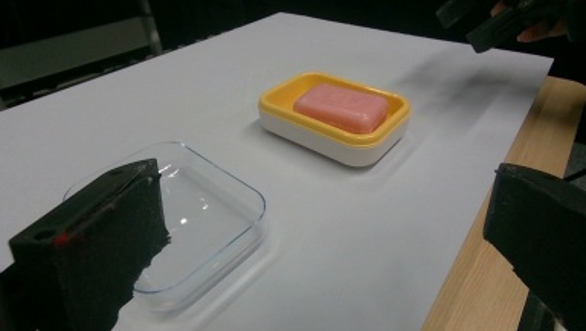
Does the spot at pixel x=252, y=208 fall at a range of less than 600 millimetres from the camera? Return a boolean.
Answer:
true
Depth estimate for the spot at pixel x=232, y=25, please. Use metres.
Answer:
Its depth is about 2.234 metres.
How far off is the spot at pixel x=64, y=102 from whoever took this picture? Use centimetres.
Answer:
41.6 centimetres, roughly.
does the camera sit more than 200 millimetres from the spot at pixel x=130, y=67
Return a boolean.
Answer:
true
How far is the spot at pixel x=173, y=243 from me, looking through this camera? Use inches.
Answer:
The spot at pixel x=173, y=243 sits about 9.2 inches away.
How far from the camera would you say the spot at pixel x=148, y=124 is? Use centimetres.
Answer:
36.5 centimetres.
